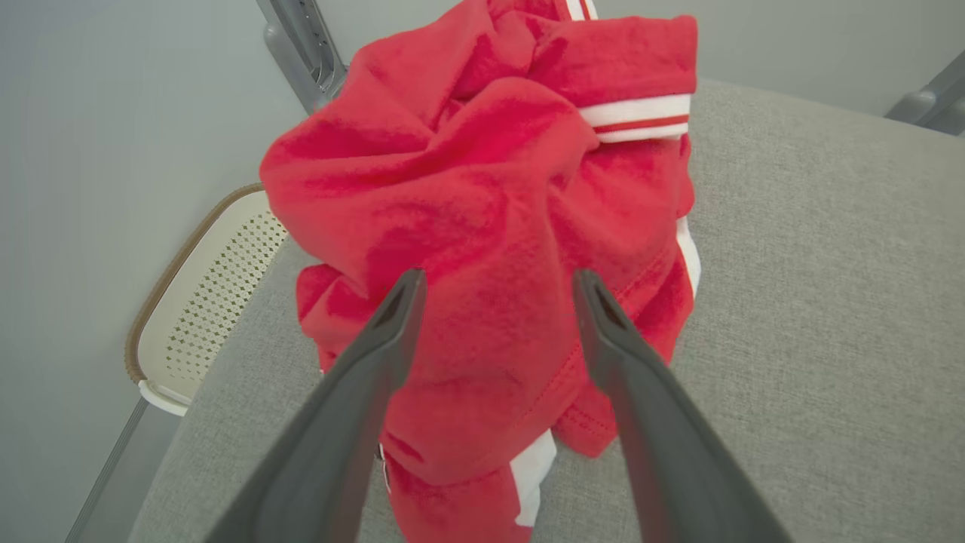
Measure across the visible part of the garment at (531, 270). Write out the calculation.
True size ≈ 19.6 cm
Edge pixels: (299, 274), (700, 268)
Apparent size = √((700 − 299)² + (274 − 268)²) = 401 px
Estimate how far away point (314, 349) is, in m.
0.209
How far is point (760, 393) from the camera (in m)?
0.178
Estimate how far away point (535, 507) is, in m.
0.156
